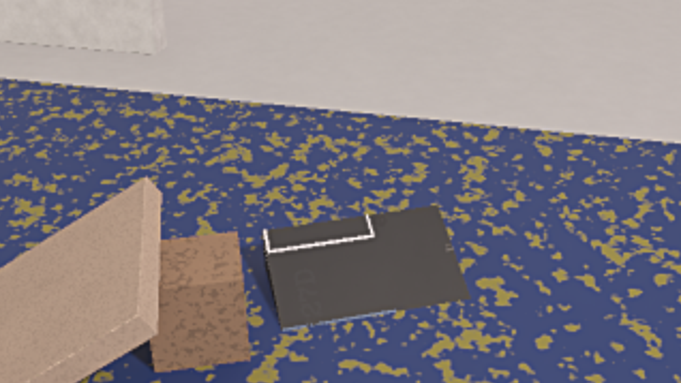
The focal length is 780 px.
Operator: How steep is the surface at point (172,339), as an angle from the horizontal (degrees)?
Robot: 90 degrees
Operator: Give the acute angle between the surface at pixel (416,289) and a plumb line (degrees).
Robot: 66 degrees
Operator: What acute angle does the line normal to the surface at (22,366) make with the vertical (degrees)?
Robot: 30 degrees
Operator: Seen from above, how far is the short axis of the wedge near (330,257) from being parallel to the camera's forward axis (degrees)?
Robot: 14 degrees
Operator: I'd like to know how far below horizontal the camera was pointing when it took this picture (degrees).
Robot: 33 degrees
